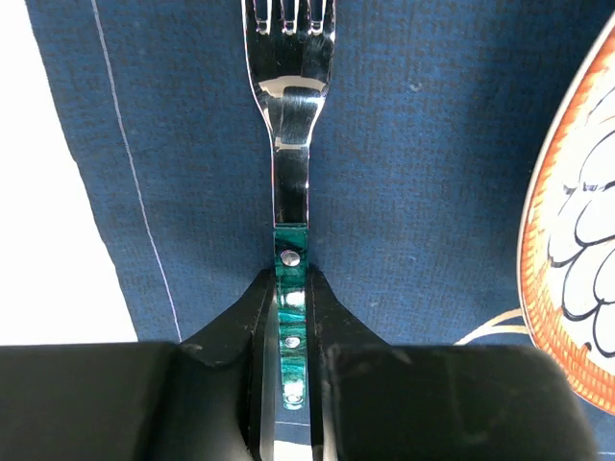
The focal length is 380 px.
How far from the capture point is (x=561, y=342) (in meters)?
0.118

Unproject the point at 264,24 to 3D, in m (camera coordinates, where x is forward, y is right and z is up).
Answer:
(0.095, -0.012, 0.054)

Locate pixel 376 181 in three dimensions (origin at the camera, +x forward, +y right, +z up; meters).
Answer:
(0.124, 0.022, 0.018)

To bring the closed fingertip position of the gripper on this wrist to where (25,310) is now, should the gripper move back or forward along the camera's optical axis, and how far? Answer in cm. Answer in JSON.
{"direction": "forward", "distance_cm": 2.7}

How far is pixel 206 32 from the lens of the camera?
103 millimetres

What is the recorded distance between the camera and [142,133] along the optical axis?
0.396 ft

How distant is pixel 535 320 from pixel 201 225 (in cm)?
11.4

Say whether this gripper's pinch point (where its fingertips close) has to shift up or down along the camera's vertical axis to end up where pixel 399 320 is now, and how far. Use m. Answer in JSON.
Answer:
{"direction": "down", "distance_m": 0.020}

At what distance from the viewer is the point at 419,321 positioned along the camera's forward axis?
0.522ft

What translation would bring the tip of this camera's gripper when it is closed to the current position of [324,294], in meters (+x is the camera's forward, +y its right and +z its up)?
(-0.038, 0.010, -0.001)

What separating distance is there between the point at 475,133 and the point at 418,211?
31 millimetres

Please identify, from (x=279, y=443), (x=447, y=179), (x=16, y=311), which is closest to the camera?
(x=447, y=179)

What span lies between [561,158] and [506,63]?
33mm

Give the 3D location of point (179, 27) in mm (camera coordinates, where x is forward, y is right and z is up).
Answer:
(102, -36, 57)

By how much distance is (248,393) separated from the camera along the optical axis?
0.073 metres

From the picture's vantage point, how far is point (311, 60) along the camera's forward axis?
0.326 feet

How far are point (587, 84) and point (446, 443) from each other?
0.253ft

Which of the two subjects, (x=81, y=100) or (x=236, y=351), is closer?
(x=236, y=351)

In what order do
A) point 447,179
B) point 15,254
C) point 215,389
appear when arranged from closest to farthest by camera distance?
point 215,389
point 447,179
point 15,254

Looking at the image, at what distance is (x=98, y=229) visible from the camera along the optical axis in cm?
14.4

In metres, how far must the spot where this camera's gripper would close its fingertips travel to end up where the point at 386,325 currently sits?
0.046

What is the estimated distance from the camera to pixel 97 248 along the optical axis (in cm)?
15.1

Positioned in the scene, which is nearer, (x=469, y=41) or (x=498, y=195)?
(x=469, y=41)

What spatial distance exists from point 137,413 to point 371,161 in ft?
0.330

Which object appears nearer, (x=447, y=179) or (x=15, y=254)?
(x=447, y=179)

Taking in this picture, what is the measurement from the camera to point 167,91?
11.3 cm

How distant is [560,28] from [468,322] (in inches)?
4.29
